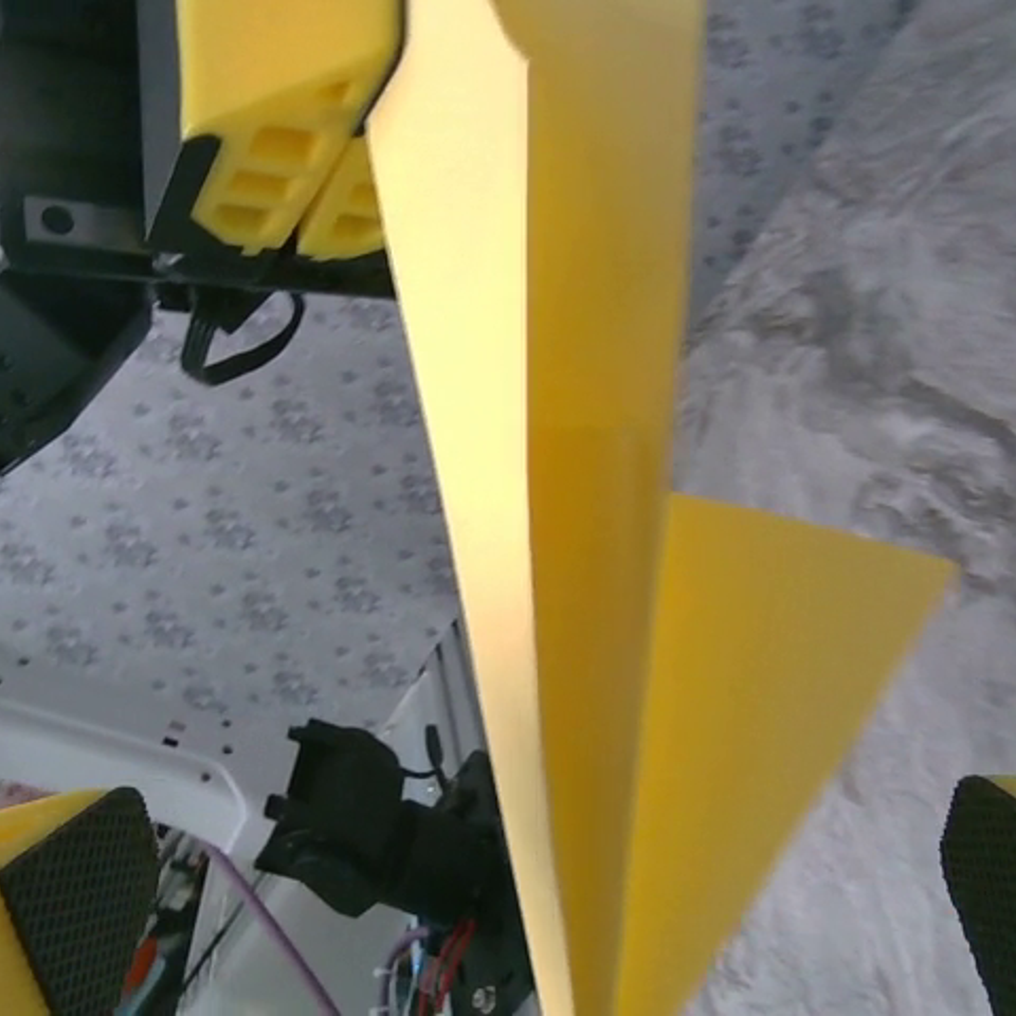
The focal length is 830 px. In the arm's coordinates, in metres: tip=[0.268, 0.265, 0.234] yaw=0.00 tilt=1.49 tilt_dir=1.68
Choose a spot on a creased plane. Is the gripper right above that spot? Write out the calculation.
Creased plane: at (581, 424)
Spot straight below the gripper: (551, 822)
Gap right in the image: about 0.033 m
Gap up in the image: about 0.022 m
Image right, in the arm's axes = (cos(yaw), sin(yaw)) = (cos(0.00), sin(0.00)) = (1.000, 0.000)
Image up, in the arm's axes = (-sin(yaw), cos(yaw)) = (0.000, 1.000)
Move = gap right * image right + gap up * image up = 0.033 * (1.000, 0.000) + 0.022 * (0.000, 1.000) = (0.033, 0.022) m
New position = tip + move = (0.268, 0.265) + (0.033, 0.022) = (0.301, 0.287) m
Distance to move = sqrt(0.033^2 + 0.022^2) = 0.040 m
Lined up (within 0.02 m)? 0.040 >= 0.02, so no
